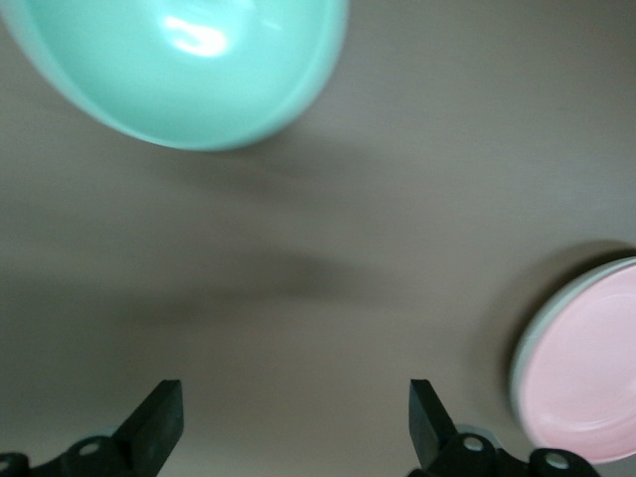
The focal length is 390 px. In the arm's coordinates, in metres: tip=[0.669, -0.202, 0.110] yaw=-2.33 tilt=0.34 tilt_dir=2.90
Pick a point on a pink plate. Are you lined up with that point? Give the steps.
Pink plate: pixel (572, 385)
Spot straight below the gripper: (277, 270)
Error right in the picture: about 0.252 m
Error up in the picture: about -0.128 m
Picture right, in the arm's axes = (cos(yaw), sin(yaw)) = (cos(-2.33), sin(-2.33)) = (-0.688, -0.725)
Picture up, in the arm's axes = (-sin(yaw), cos(yaw)) = (0.725, -0.688)
Move = error right * picture right + error up * picture up = 0.252 * (-0.688, -0.725) + (-0.128) * (0.725, -0.688) = (-0.266, -0.095) m
New position = tip + move = (0.669, -0.202) + (-0.266, -0.095) = (0.403, -0.297) m
Length of the move = sqrt((-0.266)^2 + (-0.095)^2) = 0.282 m
Lined up (within 0.02 m)? 0.282 >= 0.02, so no
